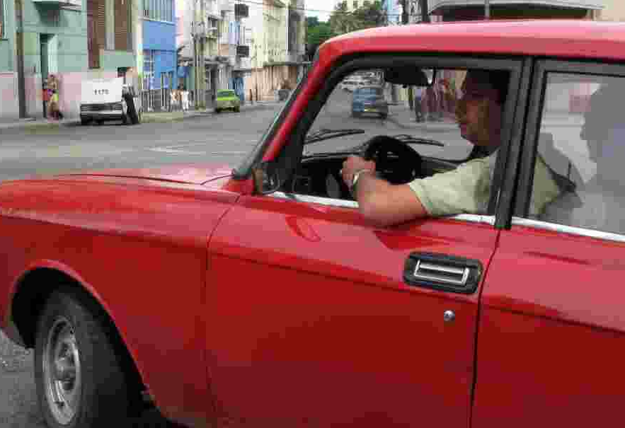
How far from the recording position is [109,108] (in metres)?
42.5

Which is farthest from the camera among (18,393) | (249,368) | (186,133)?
(186,133)

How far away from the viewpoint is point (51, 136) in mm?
31304

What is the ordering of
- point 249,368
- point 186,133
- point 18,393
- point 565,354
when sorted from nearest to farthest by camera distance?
point 565,354 → point 249,368 → point 18,393 → point 186,133

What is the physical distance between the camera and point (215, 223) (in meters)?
3.54

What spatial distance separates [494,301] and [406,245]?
0.36 metres

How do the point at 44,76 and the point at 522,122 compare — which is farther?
the point at 44,76

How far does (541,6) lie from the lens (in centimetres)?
4083

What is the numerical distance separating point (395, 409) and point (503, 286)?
504 millimetres

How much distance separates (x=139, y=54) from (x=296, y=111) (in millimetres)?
63052

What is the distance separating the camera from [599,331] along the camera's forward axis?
8.42 feet

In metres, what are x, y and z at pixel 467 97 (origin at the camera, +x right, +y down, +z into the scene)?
(0.46, -0.34, 3.19)

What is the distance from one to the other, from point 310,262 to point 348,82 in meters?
0.59

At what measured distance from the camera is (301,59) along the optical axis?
381 cm

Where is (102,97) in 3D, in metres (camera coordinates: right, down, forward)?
(-8.34, -4.63, 42.71)

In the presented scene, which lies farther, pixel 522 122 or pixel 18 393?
pixel 18 393

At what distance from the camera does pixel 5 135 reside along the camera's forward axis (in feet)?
105

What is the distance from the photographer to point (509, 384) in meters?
2.72

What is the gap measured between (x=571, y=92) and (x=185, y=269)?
1.41 m

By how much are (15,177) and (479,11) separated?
2828cm

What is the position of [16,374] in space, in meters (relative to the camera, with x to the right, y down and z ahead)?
(-1.49, 0.81, 5.40)

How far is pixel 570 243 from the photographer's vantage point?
2.76 m

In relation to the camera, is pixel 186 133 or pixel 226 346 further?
pixel 186 133
